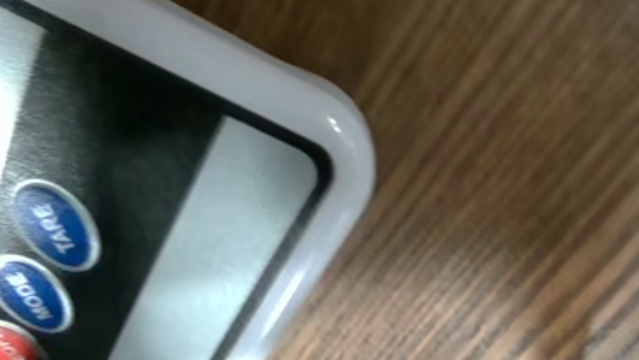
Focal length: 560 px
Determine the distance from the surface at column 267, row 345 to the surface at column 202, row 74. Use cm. 4.4 cm
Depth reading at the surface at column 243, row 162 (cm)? 7.4 cm
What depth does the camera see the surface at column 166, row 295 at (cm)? 8.3 cm
